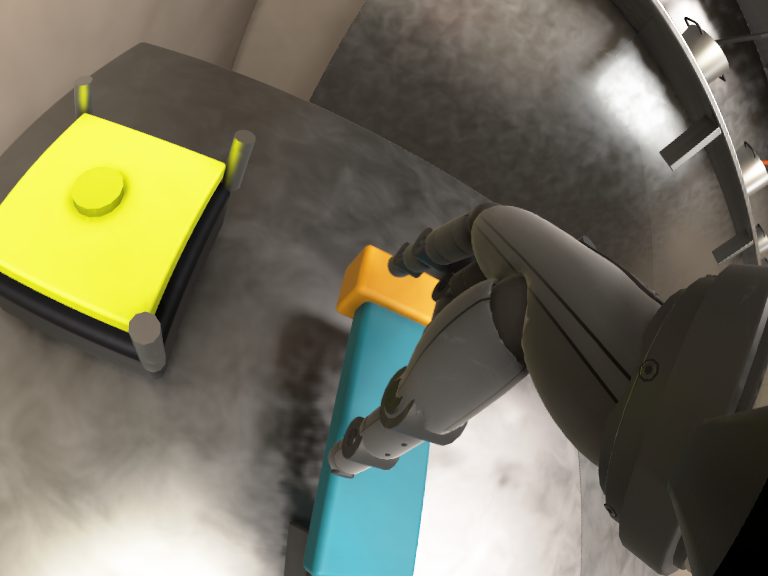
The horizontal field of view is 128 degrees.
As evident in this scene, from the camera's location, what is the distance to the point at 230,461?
204 millimetres

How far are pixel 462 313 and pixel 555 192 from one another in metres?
1.535

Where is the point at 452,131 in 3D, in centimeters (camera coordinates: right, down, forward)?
(25.7, -58.8, 118.1)

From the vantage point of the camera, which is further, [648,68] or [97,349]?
[648,68]

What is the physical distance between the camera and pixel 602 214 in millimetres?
1421

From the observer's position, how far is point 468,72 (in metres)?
0.975

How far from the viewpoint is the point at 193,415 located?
0.206 m

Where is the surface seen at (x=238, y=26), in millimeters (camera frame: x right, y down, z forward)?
(-768, -1380, 1327)

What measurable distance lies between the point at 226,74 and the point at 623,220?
177.9 cm

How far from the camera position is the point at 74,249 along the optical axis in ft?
0.450

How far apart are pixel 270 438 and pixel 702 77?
1.175 meters

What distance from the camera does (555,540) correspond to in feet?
1.009

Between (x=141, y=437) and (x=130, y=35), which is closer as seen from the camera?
(x=141, y=437)

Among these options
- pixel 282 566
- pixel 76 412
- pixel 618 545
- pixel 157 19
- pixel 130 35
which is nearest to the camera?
pixel 76 412

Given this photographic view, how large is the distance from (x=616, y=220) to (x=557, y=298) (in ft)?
5.946

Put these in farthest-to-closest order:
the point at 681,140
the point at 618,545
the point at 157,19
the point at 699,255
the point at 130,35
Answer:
the point at 699,255, the point at 681,140, the point at 157,19, the point at 130,35, the point at 618,545

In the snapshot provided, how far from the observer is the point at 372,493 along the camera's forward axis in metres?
0.166

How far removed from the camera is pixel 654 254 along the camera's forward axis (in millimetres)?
1595

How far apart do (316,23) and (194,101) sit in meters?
1.665

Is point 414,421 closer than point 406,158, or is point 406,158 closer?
point 414,421

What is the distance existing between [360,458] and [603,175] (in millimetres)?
1583

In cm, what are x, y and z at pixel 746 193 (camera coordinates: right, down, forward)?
(136.7, -35.6, 73.4)

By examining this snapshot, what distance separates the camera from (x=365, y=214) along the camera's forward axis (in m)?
0.395
